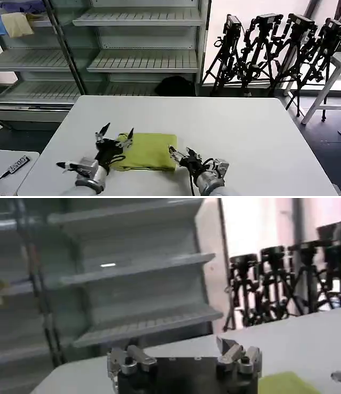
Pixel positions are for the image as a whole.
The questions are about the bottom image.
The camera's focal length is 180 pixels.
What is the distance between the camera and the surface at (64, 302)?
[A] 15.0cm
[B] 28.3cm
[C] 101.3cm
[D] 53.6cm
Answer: [C]
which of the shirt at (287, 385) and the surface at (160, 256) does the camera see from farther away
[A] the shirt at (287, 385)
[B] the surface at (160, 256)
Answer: [B]
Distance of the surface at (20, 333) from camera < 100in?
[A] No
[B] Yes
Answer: [B]
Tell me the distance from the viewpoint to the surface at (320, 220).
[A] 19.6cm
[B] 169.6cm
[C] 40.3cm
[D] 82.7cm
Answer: [B]
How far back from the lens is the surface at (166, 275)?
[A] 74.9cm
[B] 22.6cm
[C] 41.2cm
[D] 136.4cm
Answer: [D]
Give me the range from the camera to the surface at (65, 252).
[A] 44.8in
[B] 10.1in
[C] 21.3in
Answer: [A]
